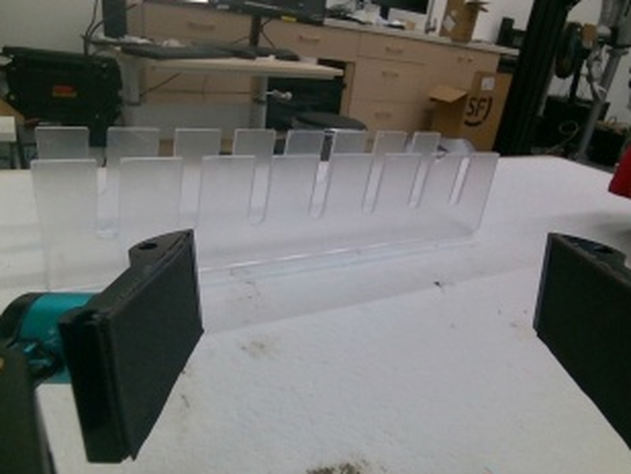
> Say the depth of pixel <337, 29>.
~8.8 feet
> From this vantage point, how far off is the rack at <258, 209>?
~0.8 feet
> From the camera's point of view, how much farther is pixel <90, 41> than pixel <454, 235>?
~3.9 feet
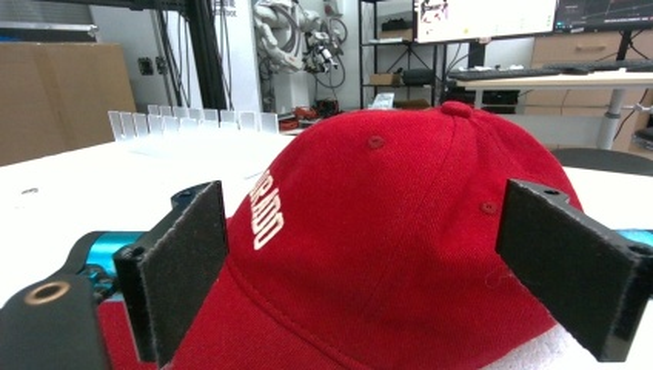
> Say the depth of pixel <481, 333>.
~0.4 feet
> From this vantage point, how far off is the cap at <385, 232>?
~0.4 feet
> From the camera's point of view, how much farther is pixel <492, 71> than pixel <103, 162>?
~3.3 feet
